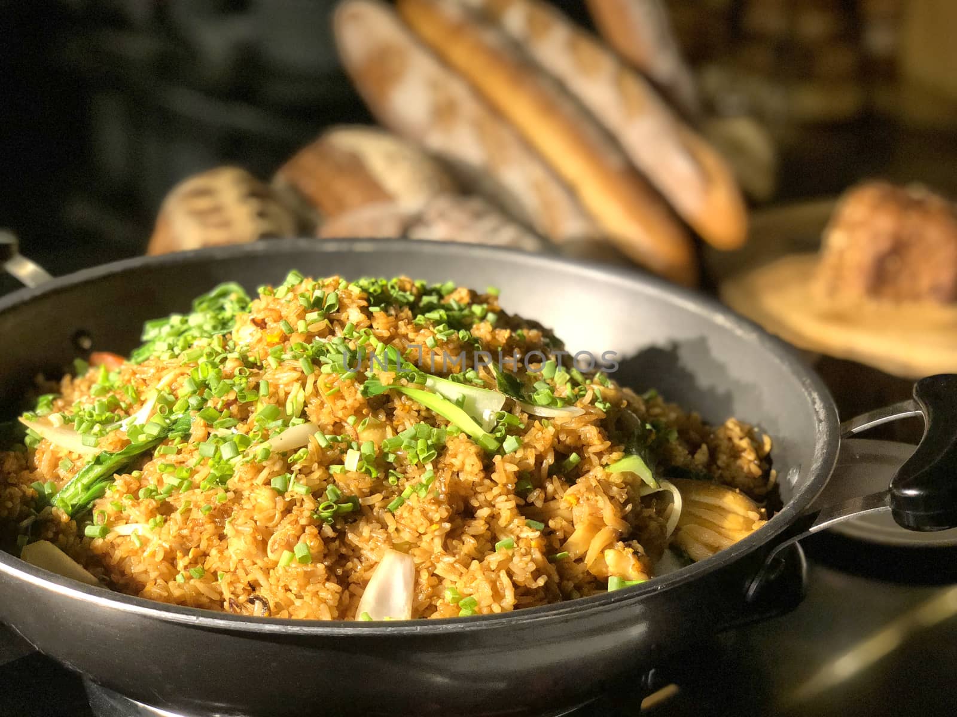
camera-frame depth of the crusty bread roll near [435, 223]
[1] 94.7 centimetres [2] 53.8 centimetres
[1] 94.7 centimetres
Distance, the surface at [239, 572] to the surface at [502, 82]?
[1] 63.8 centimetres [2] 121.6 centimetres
[1] 63.8 centimetres
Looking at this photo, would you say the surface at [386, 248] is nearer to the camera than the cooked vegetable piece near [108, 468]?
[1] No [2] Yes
[1] No
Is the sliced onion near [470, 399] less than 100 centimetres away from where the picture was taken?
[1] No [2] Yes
[2] Yes
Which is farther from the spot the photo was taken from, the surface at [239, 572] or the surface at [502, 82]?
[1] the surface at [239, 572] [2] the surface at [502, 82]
[2] the surface at [502, 82]
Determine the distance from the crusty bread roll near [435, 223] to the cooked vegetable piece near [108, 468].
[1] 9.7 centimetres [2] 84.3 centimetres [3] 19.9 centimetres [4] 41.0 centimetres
[4] 41.0 centimetres
